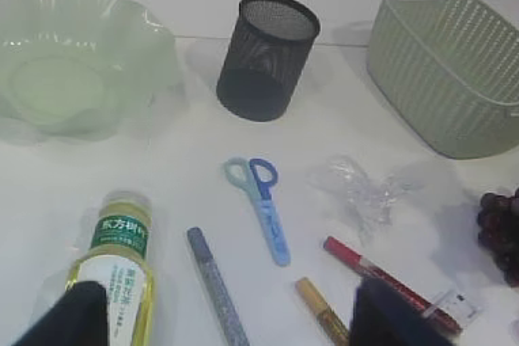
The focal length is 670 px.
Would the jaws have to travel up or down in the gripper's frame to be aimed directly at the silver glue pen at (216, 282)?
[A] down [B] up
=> A
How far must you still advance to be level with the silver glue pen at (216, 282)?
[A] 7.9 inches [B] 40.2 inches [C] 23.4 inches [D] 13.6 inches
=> D
